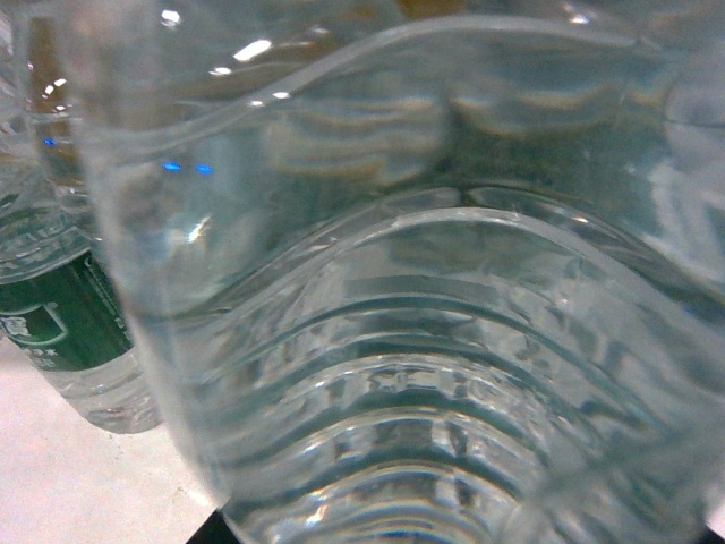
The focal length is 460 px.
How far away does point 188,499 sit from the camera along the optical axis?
0.218 metres

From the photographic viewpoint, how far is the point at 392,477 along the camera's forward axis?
0.374ft

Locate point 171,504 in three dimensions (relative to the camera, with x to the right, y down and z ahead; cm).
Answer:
(-9.7, 10.8, 21.7)

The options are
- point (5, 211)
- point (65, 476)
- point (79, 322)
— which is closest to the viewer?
point (5, 211)

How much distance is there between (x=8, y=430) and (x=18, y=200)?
0.581ft

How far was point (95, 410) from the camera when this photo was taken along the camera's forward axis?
0.758 feet

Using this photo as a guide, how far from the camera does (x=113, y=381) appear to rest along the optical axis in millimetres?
217

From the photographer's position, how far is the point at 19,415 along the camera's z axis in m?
0.266

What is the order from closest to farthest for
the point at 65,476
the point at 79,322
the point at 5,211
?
the point at 5,211 < the point at 79,322 < the point at 65,476

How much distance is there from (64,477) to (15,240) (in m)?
0.141

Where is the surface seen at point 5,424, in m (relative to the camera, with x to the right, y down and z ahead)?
(-0.214, 0.083, 0.262)

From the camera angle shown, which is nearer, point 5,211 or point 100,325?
point 5,211

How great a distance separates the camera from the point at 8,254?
163 millimetres

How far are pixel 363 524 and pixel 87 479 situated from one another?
0.202 metres

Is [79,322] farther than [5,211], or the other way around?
[79,322]

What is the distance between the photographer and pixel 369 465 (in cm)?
12.1

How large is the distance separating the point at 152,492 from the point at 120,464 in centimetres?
2.8

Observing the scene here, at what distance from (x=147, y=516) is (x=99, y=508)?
0.088 feet

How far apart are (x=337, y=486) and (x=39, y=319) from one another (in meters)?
0.148

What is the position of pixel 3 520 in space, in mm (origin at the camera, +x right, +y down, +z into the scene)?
(-179, 116, 219)

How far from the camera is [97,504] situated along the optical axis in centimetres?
22.0

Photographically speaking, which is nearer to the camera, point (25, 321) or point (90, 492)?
point (25, 321)

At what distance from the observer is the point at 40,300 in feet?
0.577
